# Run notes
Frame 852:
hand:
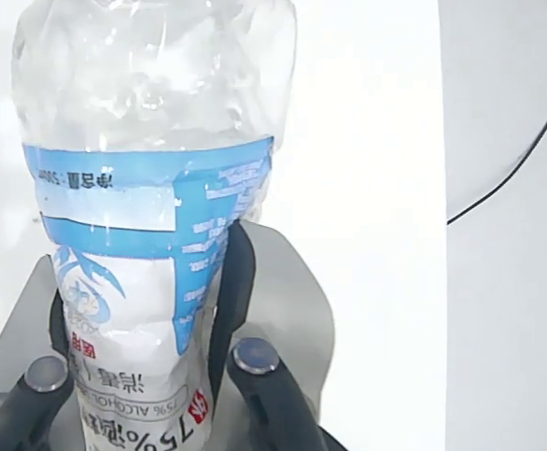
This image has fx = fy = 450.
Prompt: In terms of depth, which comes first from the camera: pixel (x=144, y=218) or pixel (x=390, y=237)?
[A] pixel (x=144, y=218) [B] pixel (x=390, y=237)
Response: A

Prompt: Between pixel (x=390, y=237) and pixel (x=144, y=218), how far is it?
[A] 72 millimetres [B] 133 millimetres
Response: B

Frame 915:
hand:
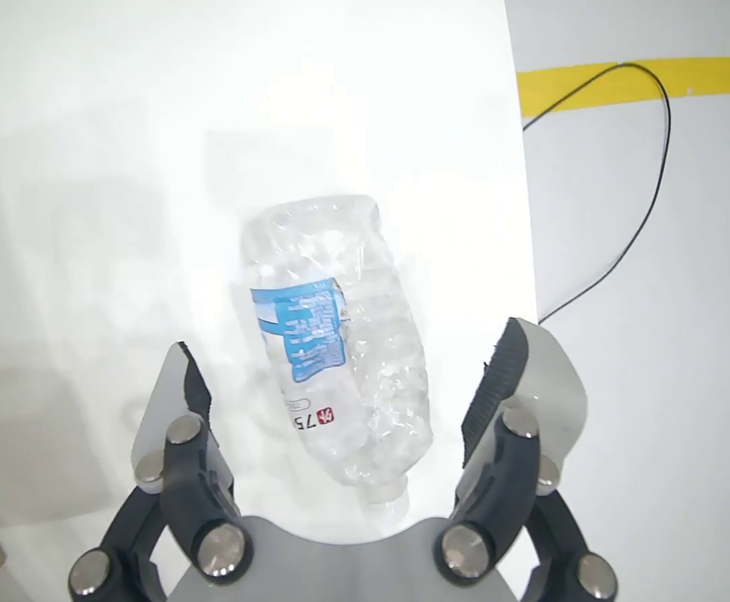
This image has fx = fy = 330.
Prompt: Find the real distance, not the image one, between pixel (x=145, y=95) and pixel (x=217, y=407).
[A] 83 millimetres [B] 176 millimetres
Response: B

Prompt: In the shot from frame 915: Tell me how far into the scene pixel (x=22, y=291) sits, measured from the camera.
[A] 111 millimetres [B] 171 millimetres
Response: B

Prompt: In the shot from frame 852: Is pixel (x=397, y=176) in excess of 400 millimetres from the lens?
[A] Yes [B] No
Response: B

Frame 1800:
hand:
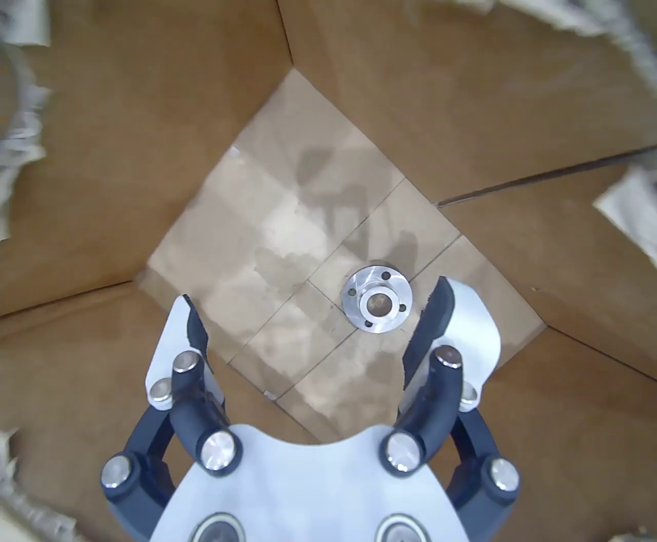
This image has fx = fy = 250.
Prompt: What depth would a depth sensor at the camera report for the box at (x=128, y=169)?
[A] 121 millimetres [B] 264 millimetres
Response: A

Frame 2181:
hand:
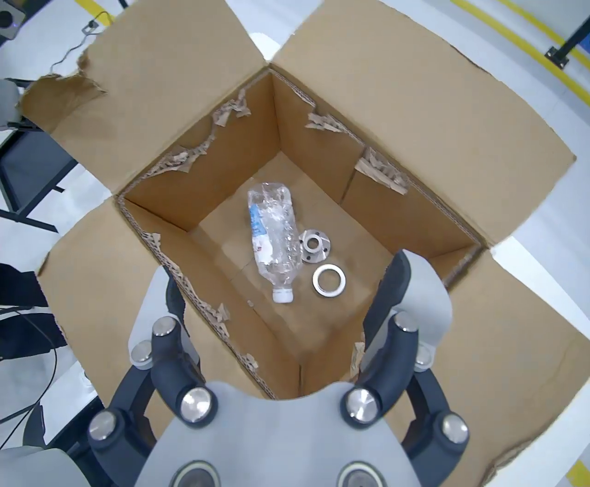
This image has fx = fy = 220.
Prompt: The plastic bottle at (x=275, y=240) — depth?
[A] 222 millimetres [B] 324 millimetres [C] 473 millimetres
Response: B

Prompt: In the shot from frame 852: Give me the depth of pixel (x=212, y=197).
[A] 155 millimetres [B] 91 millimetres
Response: B

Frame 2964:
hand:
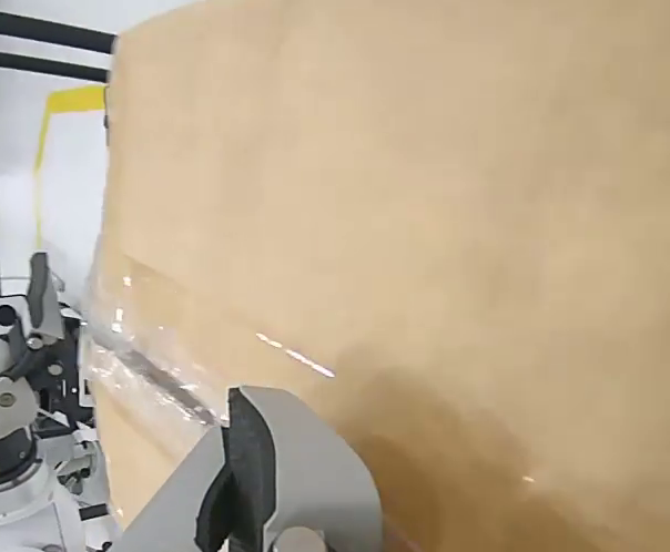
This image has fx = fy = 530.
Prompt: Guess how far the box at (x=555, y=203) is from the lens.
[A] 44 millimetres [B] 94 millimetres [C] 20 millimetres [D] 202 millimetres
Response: B

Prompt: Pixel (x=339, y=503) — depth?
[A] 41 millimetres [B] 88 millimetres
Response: B

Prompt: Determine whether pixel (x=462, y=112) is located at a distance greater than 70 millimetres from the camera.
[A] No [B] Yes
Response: B

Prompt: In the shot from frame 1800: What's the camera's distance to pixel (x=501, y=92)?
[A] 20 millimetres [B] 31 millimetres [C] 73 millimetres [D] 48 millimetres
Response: C

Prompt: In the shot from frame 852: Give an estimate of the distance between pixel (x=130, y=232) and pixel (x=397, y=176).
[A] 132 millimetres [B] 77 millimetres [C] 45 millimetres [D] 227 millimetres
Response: A

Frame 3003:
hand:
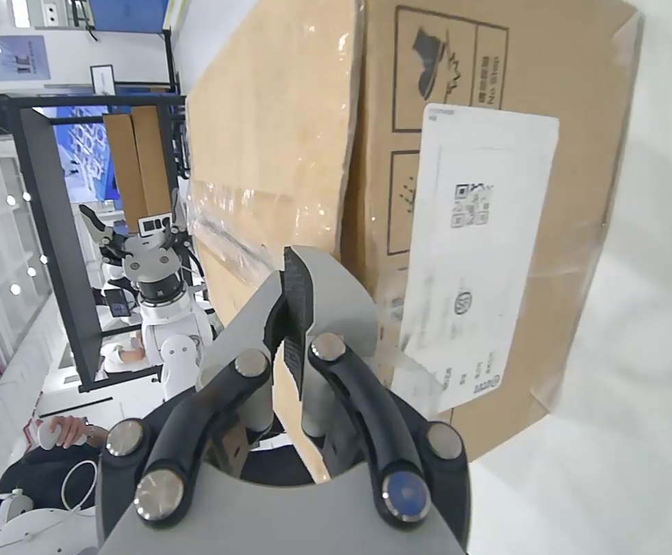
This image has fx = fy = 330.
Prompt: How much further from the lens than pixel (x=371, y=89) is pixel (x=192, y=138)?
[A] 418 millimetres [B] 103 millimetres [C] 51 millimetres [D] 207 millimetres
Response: D

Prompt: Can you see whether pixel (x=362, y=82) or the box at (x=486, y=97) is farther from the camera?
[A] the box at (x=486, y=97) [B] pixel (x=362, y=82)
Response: A

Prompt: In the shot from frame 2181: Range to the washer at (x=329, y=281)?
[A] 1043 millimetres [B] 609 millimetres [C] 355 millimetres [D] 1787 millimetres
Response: C

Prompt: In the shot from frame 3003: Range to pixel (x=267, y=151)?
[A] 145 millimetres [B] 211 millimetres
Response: A

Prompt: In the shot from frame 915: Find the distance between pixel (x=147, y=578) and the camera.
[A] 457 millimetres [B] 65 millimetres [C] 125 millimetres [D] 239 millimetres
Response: B

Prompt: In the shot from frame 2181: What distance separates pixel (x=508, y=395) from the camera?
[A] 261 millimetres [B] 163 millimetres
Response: B

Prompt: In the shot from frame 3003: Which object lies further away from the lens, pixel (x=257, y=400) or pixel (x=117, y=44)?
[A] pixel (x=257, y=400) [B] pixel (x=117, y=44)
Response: B

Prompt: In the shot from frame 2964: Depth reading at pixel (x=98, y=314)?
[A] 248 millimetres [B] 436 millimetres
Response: A

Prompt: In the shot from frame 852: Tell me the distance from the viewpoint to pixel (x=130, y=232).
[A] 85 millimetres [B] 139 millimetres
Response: A

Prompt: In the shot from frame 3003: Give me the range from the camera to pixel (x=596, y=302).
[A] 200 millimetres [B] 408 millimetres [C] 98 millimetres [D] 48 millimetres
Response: A

